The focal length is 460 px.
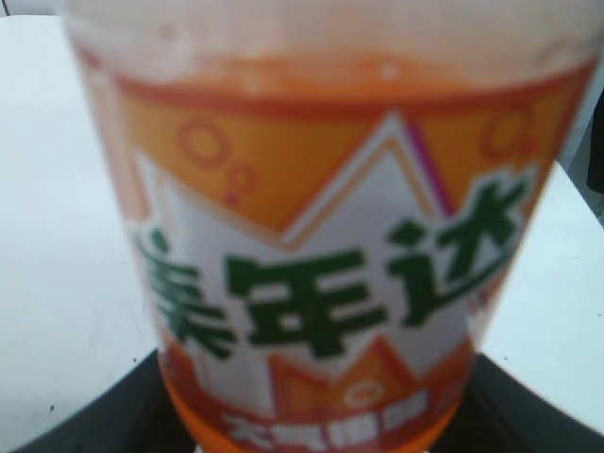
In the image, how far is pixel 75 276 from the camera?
8.56 inches

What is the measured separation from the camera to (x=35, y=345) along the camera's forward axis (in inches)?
7.45

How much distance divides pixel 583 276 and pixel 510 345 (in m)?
0.062

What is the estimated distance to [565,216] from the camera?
256mm

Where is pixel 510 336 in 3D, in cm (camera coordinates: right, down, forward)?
(8.7, 5.3, 19.7)

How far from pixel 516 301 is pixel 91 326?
18.6cm

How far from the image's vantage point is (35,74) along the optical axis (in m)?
0.384

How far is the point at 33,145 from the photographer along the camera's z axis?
0.302m

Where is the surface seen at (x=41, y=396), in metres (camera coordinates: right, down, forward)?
(-0.096, 0.069, 0.173)

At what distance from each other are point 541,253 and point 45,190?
269 mm

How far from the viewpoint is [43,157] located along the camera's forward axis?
0.293m

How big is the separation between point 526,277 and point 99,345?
192mm

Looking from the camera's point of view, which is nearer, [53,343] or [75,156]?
[53,343]

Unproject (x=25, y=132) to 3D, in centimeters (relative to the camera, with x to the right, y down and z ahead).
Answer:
(-18.5, -5.3, 31.4)

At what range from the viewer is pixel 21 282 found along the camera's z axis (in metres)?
0.215

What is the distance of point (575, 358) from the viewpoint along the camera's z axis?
19.0cm

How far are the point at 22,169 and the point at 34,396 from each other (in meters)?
0.160

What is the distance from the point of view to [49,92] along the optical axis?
1.176 ft

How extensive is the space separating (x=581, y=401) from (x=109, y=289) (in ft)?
0.655
